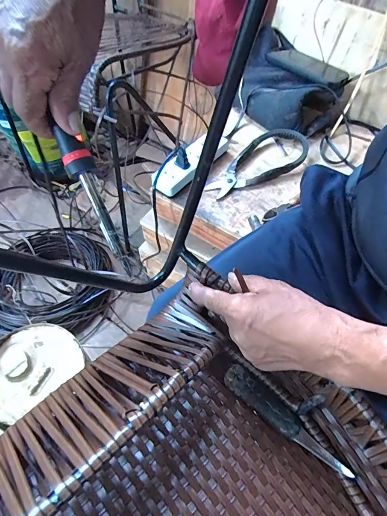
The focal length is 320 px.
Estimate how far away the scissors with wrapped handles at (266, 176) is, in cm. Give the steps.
Edge pixels: (204, 190), (306, 139)
Real span ≈ 21.4 cm
Span in pixels = sqrt((306 - 204)^2 + (190 - 139)^2) = 114 px
Distance = focal length * real span / span in pixels = 320 * 21.4 / 114 = 60.1 cm
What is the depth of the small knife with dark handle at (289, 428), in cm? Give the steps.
Edge pixels: (228, 368), (354, 479)
Real span ≈ 17.7 cm
Span in pixels = sqrt((354 - 228)^2 + (479 - 368)^2) = 168 px
Distance = focal length * real span / span in pixels = 320 * 17.7 / 168 = 33.7 cm
